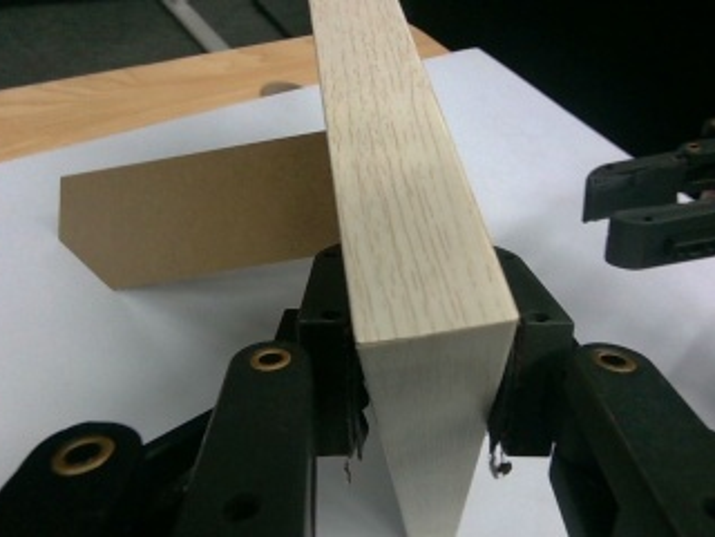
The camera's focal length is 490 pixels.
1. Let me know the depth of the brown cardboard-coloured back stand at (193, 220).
~0.237 meters.
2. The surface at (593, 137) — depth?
~0.496 meters.
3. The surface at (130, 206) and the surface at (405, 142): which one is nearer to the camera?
The surface at (405, 142).
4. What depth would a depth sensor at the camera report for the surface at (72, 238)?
~0.247 meters.
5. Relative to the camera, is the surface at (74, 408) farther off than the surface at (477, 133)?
No.
